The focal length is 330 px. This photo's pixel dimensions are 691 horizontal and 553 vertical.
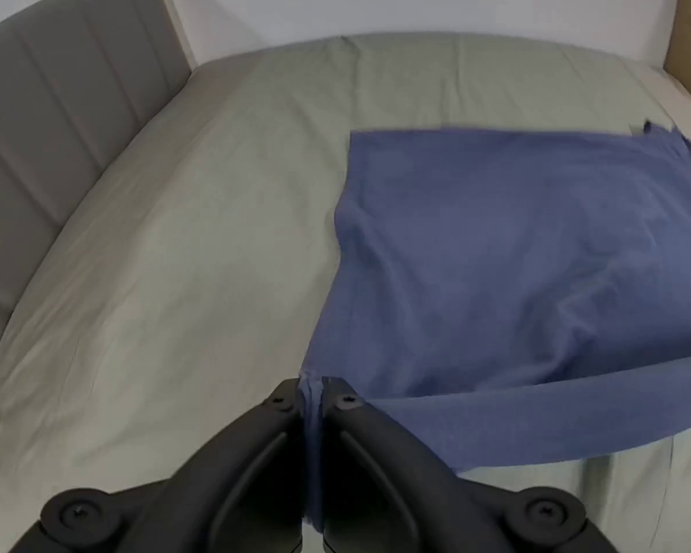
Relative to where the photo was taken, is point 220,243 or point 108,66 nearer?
point 220,243

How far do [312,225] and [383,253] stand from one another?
8.4cm

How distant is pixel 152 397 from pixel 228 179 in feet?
0.915

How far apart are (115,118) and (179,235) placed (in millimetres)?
393

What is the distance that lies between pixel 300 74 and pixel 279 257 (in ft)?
1.501

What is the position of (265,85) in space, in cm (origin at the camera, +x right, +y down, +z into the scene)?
(-15.2, -37.2, 55.7)

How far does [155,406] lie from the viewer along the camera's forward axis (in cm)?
23.3

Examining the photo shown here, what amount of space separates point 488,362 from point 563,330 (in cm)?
6.4

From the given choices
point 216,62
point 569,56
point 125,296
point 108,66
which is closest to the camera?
point 125,296

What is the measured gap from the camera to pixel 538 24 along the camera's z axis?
610mm

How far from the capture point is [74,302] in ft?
0.998

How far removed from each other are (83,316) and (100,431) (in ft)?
0.467

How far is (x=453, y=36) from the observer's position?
637mm

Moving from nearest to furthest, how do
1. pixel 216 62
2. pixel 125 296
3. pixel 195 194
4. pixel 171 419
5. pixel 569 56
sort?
pixel 171 419 < pixel 125 296 < pixel 195 194 < pixel 569 56 < pixel 216 62

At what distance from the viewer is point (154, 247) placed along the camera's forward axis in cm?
33.8

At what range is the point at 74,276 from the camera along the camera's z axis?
0.328m

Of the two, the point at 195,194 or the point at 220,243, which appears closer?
the point at 220,243

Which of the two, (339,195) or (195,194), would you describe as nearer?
(339,195)

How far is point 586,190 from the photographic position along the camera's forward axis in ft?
0.991

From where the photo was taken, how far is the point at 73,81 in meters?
0.364

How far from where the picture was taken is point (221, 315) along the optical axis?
0.914 ft

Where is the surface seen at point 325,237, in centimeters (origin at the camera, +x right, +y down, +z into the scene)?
(-1.9, -3.8, 31.6)

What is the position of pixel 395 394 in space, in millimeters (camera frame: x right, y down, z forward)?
(35, 82, 220)
